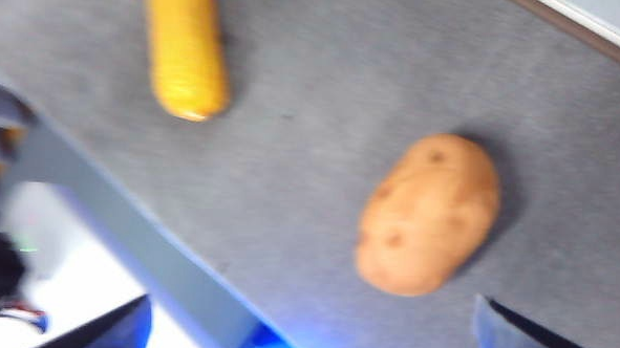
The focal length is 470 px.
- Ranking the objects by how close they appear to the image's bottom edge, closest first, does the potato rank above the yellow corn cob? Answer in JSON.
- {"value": "yes"}
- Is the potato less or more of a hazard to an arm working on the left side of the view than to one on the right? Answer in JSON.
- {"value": "less"}
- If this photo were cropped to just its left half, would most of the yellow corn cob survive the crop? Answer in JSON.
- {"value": "yes"}
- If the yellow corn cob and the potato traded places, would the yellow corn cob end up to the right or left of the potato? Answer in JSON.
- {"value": "right"}
